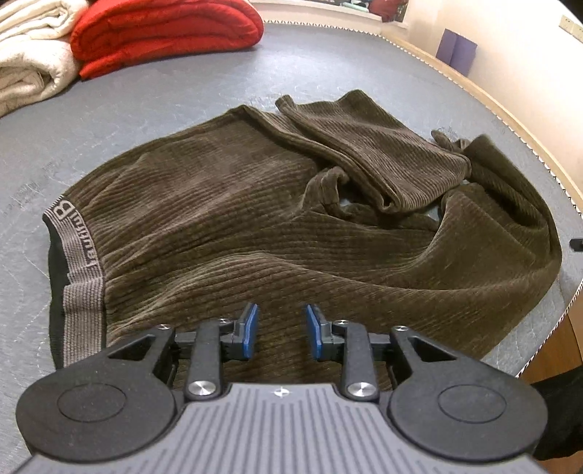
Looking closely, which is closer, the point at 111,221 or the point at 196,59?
the point at 111,221

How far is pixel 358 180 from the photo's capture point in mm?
307

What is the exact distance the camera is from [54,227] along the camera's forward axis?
0.759ft

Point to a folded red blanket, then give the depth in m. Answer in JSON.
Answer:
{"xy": [164, 32], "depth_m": 0.561}

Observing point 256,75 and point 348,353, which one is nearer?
point 348,353

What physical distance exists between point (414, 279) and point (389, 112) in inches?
18.23

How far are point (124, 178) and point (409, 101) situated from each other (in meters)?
0.709

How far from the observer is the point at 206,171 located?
0.328 m

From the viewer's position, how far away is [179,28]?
1.857ft

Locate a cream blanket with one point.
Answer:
(28,61)

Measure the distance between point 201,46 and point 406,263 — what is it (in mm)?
840

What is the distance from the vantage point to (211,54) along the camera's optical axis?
672 mm

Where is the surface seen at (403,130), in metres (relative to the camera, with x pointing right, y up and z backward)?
(0.221, 0.207, -0.436)

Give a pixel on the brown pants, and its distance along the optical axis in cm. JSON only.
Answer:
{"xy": [254, 226], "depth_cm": 28.0}

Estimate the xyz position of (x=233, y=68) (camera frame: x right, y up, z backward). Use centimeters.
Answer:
(-13.7, 46.7, -60.5)

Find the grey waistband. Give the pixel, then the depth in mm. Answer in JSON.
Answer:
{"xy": [78, 263], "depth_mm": 226}

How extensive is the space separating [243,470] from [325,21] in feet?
5.516

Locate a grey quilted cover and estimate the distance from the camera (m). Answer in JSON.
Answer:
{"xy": [182, 98], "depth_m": 0.484}

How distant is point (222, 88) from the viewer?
0.520 meters

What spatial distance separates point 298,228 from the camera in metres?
0.280

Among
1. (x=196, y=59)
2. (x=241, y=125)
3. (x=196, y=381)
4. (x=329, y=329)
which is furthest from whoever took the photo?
(x=196, y=59)

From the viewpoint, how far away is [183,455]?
0.037 meters
